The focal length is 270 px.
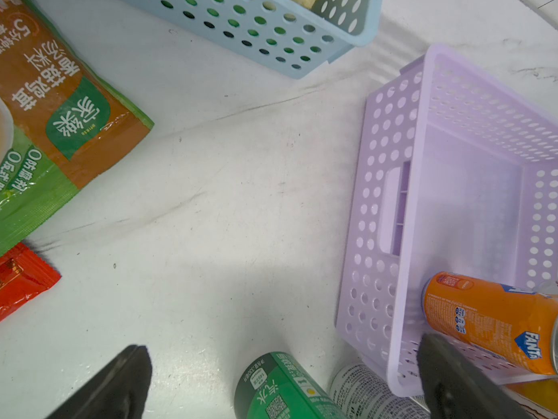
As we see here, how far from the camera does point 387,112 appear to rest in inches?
9.86

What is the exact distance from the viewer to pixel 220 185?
22.2cm

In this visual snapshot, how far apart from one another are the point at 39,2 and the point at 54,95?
0.063 meters

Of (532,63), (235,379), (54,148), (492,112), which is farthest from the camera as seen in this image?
(532,63)

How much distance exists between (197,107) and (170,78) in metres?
0.028

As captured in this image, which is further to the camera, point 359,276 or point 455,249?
point 455,249

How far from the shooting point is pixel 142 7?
18.5 cm

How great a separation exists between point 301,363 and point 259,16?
271 mm

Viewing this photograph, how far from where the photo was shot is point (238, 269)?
232mm

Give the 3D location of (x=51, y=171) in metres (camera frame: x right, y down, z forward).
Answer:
(-0.138, -0.022, 0.158)

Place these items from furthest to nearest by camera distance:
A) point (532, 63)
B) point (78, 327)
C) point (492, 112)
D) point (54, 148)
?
point (532, 63) > point (492, 112) > point (78, 327) > point (54, 148)

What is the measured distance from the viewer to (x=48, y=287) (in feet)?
0.555

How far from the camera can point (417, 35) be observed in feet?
1.031

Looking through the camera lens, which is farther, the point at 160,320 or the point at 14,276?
the point at 160,320

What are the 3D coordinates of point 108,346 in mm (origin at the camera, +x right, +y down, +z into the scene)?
(-122, 91, 191)

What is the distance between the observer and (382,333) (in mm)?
209

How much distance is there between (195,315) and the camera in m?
0.217

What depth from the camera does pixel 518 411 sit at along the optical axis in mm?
64

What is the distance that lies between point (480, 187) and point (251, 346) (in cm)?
35.2

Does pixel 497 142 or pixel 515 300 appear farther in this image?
pixel 497 142

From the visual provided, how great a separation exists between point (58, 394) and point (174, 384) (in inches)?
2.97

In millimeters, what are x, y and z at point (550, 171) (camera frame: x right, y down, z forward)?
(361, -48, 373)

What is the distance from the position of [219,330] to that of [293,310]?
0.230ft
